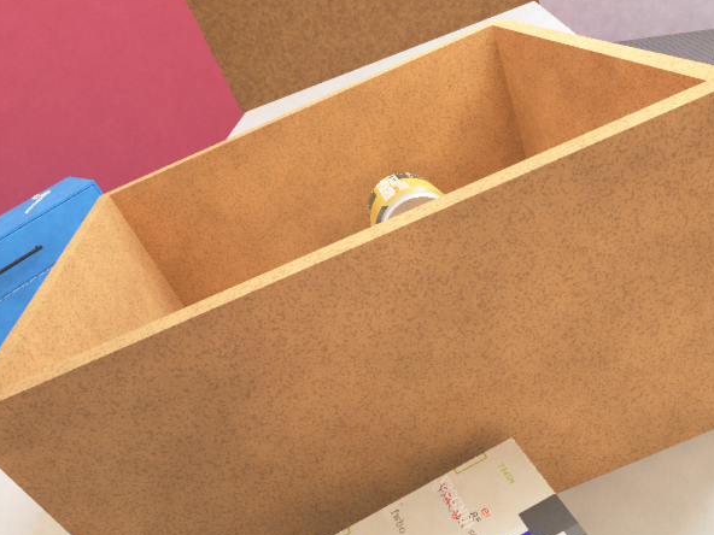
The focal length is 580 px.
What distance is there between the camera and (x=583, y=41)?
0.377 metres

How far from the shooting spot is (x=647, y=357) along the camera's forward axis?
12.77 inches

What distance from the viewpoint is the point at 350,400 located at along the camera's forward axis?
0.305 metres

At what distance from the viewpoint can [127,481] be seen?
30.6 centimetres

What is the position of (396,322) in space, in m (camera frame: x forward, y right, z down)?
(0.286, 0.019, 0.027)

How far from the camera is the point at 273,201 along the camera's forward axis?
0.550m

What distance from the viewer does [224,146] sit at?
0.518 meters

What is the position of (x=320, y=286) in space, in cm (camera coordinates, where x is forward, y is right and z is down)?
(26.9, -1.7, 0.9)

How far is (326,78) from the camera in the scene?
63.82 inches

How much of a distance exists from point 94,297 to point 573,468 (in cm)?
34.8

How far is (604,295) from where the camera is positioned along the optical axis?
29.9 centimetres

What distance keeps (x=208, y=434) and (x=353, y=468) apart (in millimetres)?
85

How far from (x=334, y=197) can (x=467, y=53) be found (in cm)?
17.8

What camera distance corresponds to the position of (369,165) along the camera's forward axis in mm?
548

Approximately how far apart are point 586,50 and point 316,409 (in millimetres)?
276

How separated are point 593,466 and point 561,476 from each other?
22 millimetres

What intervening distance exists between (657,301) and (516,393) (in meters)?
0.090

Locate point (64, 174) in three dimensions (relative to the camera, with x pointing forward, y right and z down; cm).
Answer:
(251.6, -127.6, -40.8)
